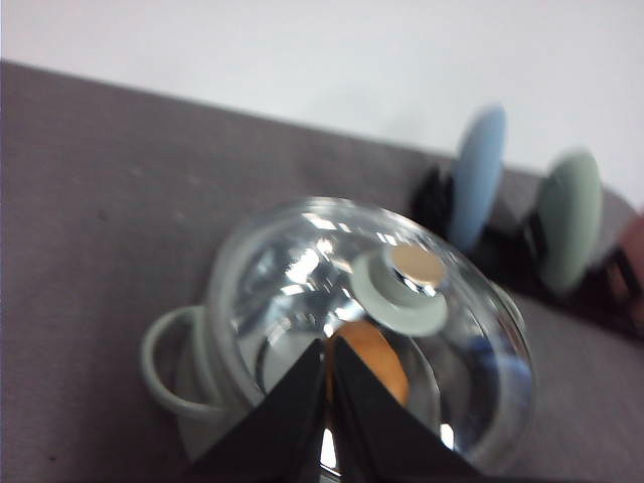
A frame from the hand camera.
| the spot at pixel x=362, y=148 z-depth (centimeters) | 81.9 |
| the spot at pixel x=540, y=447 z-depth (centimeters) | 47.8 |
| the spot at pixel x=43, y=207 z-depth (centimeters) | 47.2 |
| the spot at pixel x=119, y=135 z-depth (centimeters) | 60.3 |
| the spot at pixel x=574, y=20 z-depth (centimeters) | 78.6 |
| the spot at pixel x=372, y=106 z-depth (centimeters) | 81.6 |
